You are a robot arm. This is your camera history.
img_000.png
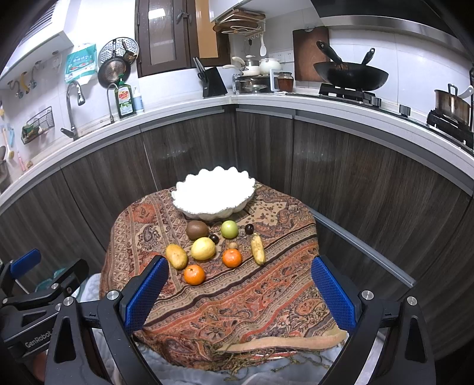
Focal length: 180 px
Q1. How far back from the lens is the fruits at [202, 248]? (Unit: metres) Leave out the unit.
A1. 0.419

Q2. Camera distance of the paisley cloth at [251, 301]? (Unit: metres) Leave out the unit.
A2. 0.346

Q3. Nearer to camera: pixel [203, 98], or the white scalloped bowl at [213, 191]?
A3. white scalloped bowl at [213, 191]

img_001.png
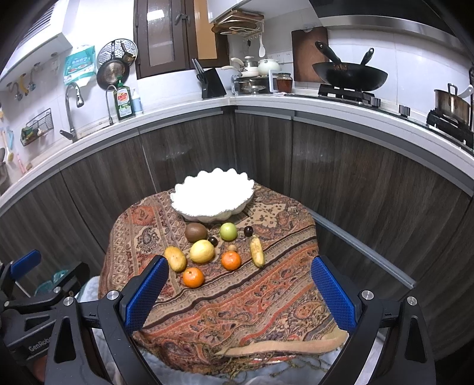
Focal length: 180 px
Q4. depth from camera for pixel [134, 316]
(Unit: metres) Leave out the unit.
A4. 0.062

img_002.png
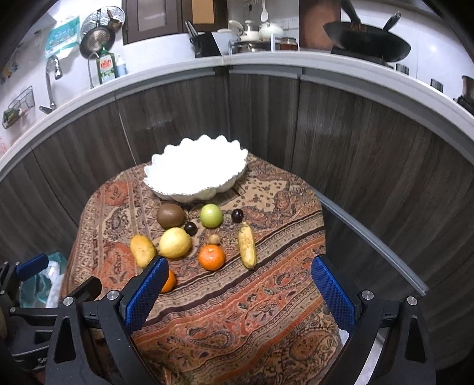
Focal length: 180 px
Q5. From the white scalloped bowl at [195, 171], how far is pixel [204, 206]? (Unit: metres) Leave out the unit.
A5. 0.196

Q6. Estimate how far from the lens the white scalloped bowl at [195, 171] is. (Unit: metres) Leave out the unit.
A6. 0.531

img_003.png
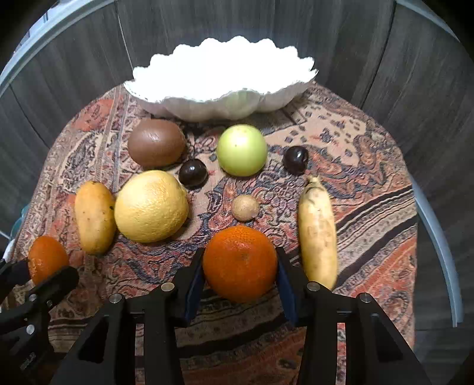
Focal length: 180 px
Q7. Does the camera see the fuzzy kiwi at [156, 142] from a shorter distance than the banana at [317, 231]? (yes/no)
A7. no

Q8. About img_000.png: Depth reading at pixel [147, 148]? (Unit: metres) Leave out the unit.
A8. 0.686

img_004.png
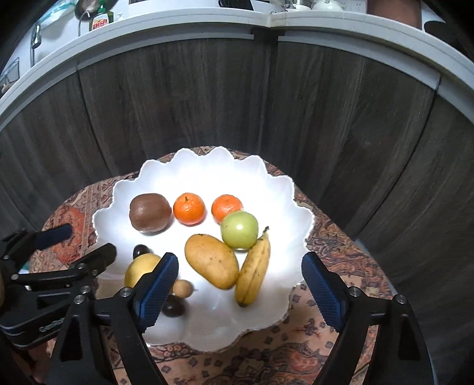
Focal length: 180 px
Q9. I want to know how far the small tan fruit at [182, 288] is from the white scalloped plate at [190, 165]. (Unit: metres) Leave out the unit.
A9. 0.192

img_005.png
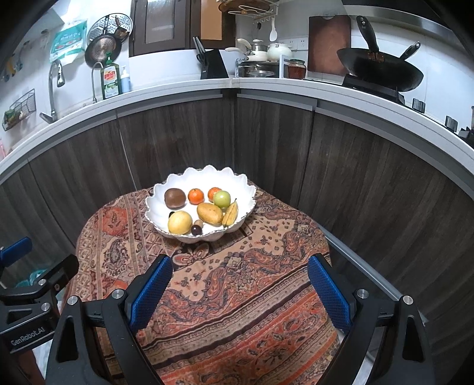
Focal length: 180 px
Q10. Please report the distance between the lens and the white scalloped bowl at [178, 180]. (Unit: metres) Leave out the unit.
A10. 0.535

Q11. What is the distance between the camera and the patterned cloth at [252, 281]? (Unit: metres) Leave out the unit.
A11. 0.333

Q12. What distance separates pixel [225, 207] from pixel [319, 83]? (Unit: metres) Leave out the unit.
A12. 0.386

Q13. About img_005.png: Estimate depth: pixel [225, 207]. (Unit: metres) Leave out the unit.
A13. 0.469

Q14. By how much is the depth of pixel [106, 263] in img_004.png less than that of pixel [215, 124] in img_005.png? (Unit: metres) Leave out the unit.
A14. 0.563

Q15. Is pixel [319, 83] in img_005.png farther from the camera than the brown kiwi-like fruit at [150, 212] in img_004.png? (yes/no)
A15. yes

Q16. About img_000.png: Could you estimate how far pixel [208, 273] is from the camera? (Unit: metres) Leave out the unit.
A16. 0.410

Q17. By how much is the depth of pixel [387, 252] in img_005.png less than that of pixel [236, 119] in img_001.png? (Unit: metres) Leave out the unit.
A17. 0.477

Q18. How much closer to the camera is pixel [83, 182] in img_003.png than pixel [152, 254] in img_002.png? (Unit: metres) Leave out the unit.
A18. 0.133

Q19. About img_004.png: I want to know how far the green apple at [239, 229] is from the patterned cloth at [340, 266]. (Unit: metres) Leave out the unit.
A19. 0.161

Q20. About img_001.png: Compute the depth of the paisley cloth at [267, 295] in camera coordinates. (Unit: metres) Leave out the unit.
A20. 0.353

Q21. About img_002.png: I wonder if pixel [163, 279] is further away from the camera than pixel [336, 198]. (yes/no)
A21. no

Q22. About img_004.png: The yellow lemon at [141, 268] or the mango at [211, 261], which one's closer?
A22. yellow lemon

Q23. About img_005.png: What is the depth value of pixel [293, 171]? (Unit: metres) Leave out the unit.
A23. 0.529

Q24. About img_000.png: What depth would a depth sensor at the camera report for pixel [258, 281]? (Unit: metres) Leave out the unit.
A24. 0.386

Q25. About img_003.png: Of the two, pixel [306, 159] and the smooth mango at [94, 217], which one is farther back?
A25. pixel [306, 159]

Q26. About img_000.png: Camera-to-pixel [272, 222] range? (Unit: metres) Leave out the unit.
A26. 0.537

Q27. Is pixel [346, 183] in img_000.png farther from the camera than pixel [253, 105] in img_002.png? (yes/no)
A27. no

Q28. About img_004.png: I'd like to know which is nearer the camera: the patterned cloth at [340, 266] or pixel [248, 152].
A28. patterned cloth at [340, 266]

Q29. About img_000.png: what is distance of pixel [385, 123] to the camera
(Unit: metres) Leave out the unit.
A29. 0.286

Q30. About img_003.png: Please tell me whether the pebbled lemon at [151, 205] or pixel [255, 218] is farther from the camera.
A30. pixel [255, 218]

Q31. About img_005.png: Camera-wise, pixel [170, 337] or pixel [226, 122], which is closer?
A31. pixel [170, 337]

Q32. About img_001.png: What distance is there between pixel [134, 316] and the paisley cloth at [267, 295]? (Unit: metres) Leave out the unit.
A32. 0.342

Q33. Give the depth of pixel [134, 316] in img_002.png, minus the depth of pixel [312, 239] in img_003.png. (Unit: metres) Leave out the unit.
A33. -0.065

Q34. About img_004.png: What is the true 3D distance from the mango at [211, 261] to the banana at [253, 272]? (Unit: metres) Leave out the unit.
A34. 0.048

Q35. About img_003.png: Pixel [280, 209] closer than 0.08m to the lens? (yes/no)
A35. no

